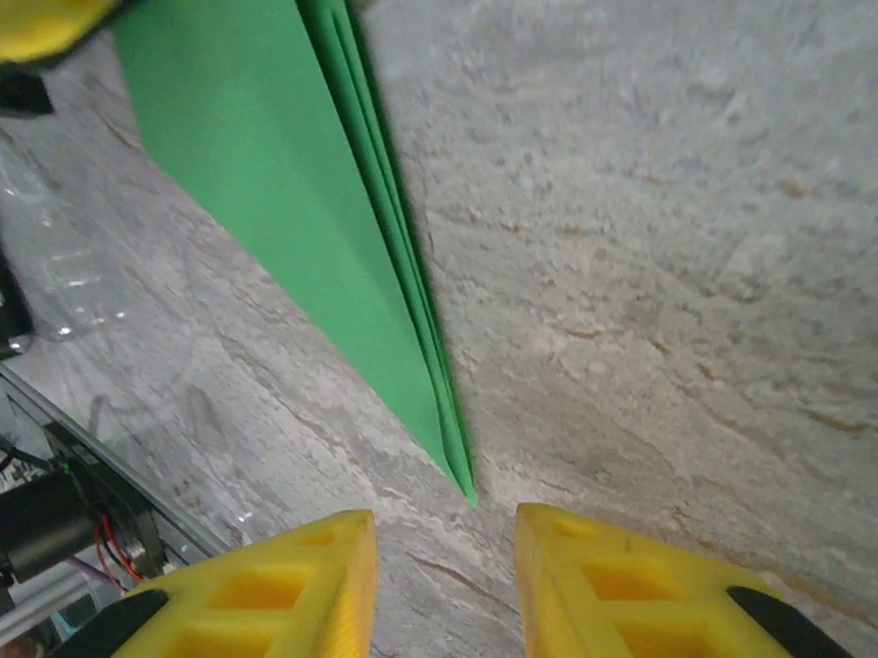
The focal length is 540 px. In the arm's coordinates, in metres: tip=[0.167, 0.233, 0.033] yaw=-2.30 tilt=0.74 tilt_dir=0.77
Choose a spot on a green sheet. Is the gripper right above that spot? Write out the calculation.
Green sheet: pixel (257, 117)
Where the gripper would land: (516, 475)
Error right in the picture ≈ -0.073 m
Error up in the picture ≈ 0.067 m
Picture right, in the arm's axes = (cos(yaw), sin(yaw)) = (cos(-2.30), sin(-2.30)) = (-0.666, -0.746)
Picture up, in the arm's axes = (-sin(yaw), cos(yaw)) = (0.746, -0.666)
Move = error right × picture right + error up × picture up = -0.073 × (-0.666, -0.746) + 0.067 × (0.746, -0.666) = (0.099, 0.010) m
New position = tip + move = (0.167, 0.233) + (0.099, 0.010) = (0.266, 0.243) m
Distance to move = √(0.099² + 0.010²) = 0.100 m
Lined up (within 0.02 m)? 0.100 ≥ 0.02, so no
